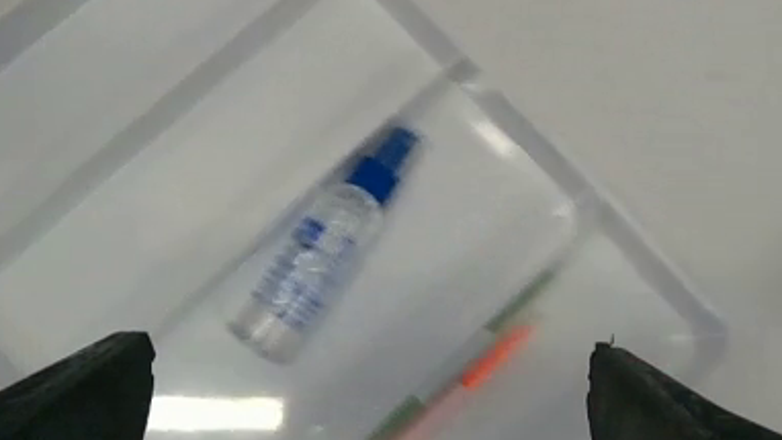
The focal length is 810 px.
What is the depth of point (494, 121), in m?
0.414
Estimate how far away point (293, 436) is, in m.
0.389
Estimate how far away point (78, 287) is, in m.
0.392
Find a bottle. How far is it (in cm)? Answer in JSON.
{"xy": [318, 260], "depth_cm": 39.5}
